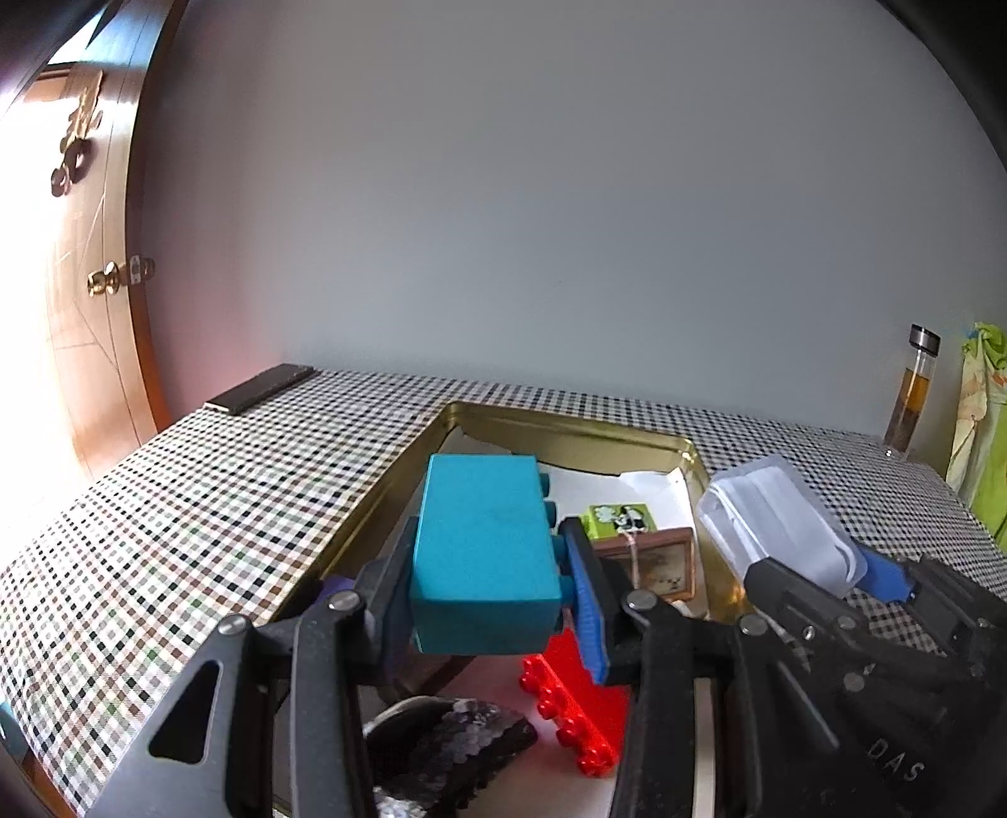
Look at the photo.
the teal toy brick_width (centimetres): 3.8
